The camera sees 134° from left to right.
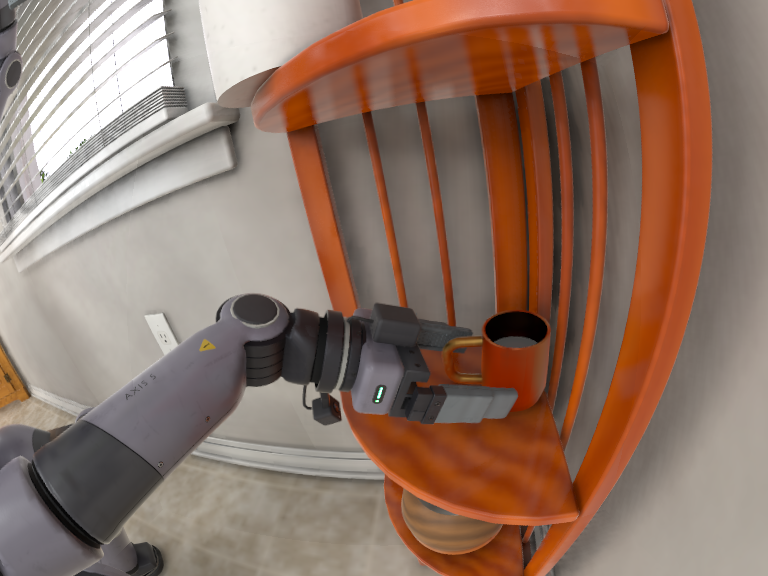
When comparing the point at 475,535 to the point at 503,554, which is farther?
the point at 503,554

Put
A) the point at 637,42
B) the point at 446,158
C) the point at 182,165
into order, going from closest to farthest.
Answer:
the point at 637,42 → the point at 446,158 → the point at 182,165

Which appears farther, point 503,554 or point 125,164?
point 503,554

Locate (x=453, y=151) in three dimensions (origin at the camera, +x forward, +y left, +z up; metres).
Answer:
(0.369, -0.084, 0.166)

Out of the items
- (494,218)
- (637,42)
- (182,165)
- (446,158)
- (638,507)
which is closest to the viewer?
(637,42)

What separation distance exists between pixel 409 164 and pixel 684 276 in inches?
13.24

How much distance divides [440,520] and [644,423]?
13.24 inches

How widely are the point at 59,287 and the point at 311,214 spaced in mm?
871

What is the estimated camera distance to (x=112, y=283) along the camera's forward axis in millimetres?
553

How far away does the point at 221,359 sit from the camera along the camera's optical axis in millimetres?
193

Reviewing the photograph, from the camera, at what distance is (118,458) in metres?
0.115

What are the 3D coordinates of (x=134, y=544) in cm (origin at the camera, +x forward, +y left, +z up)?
(44.6, 59.9, -61.5)

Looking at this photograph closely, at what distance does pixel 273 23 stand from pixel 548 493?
1.239ft

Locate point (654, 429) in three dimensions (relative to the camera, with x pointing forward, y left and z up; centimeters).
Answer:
(16.7, -19.9, -10.4)

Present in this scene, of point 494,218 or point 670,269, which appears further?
point 494,218

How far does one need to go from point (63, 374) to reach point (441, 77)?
1577 mm

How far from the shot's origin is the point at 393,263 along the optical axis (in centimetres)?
39.8

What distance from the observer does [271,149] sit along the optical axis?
0.395m

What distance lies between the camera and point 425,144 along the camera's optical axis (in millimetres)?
329

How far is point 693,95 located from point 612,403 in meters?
0.174

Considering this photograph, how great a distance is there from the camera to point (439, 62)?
0.130 m

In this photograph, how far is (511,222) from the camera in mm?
350

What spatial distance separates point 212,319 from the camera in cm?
54.4
